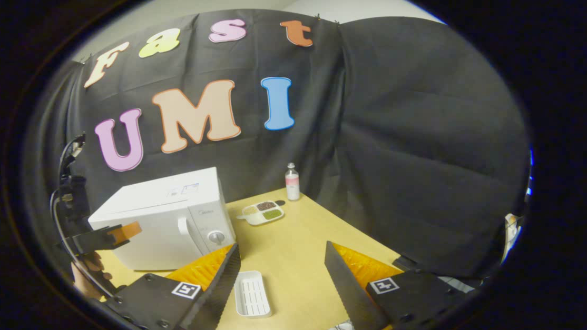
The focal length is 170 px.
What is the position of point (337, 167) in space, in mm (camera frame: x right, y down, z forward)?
(277, 12, 1025)

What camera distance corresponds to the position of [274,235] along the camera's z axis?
53.0 cm

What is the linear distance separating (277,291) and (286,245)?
189mm

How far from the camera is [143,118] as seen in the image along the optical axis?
468 millimetres

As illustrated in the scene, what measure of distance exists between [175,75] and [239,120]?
40.5 centimetres

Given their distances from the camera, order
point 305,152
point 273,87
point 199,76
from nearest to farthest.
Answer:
1. point 199,76
2. point 273,87
3. point 305,152

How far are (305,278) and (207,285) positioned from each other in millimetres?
385

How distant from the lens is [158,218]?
27.4 cm

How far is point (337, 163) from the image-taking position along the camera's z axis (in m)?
1.020

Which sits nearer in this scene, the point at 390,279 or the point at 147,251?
the point at 390,279

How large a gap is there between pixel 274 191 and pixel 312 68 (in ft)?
2.611

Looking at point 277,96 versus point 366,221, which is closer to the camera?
point 277,96

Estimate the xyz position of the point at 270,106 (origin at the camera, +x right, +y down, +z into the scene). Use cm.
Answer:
(-10.2, -31.6, 73.6)

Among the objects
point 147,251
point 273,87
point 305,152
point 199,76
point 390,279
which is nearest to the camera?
point 390,279

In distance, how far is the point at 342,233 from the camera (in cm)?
51.3

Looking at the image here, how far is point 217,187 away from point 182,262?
0.987ft

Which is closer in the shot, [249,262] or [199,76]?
[249,262]

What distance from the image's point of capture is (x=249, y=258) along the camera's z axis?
415 mm

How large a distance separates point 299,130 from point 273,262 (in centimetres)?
68.7

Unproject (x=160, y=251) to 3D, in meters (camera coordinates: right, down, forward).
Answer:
(-0.364, 0.269, 0.289)

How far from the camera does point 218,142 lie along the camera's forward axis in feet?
2.216

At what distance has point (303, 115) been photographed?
824mm

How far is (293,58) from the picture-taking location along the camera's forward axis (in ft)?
2.293
